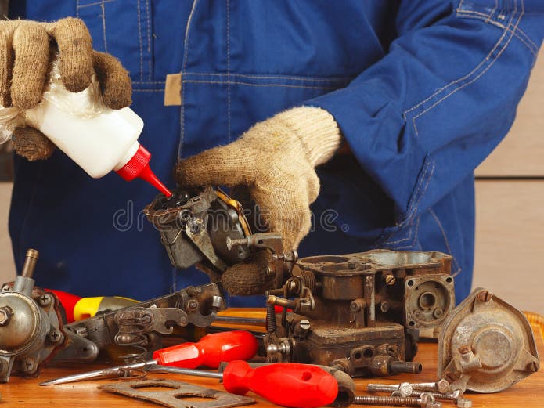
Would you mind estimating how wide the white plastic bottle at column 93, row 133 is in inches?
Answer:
2.0
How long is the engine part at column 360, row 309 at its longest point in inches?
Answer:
5.5
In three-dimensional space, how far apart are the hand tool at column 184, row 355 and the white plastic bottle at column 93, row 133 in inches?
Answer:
7.6
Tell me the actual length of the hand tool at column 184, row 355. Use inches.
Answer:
6.7
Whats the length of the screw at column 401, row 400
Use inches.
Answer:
2.3
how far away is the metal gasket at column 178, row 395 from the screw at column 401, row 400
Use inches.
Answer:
6.1
